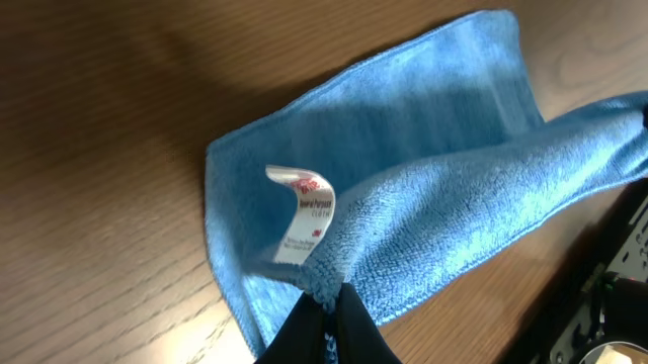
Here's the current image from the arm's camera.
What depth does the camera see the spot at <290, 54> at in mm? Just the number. 188
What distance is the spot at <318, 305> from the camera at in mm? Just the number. 77
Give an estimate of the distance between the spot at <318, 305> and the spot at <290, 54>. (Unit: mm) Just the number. 153
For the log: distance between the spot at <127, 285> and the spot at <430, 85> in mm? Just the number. 223
